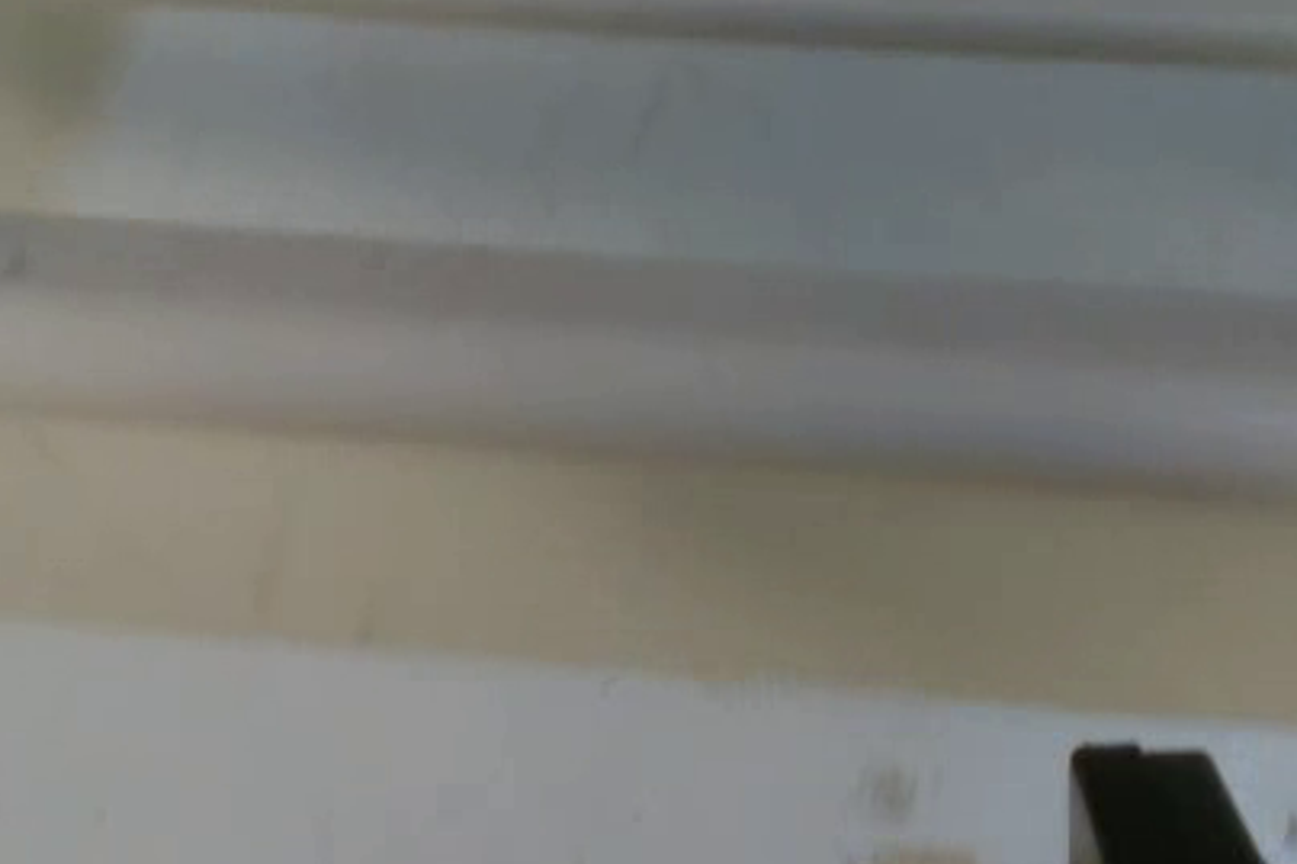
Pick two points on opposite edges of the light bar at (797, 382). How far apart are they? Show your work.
True span: about 2.0 cm
Edges: (792, 462), (806, 273)
Apparent span = sqrt((806 - 792)^2 + (462 - 273)^2) = 190 px
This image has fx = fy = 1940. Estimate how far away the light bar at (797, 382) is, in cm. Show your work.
Distance from the camera = focal length * true span / apparent span = 1940 * 2.0 / 190 = 20.4 cm
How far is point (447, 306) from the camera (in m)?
0.197
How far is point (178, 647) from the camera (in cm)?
30.4
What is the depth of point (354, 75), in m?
0.323
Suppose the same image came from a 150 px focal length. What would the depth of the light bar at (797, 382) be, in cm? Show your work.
Distance from the camera = focal length * true span / apparent span = 150 * 2.0 / 190 = 1.6 cm
